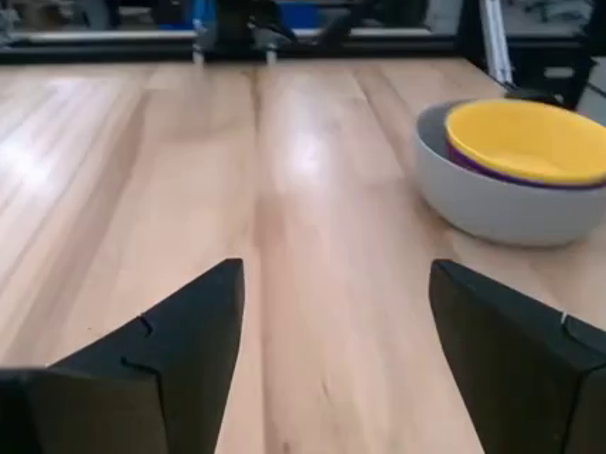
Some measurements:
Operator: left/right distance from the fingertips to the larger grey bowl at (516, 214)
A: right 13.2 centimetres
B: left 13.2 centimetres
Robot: A
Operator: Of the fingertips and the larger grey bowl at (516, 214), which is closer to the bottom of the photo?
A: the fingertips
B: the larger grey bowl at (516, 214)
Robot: A
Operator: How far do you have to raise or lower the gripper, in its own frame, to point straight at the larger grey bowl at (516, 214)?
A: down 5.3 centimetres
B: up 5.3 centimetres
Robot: A
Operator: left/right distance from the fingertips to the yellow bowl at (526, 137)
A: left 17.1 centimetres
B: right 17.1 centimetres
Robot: B
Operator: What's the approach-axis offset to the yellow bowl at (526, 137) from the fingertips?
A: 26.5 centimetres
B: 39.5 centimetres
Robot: A
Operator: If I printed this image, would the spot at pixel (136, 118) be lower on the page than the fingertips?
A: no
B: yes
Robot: A
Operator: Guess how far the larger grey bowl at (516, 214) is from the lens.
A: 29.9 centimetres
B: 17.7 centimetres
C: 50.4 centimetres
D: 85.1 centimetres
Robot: A
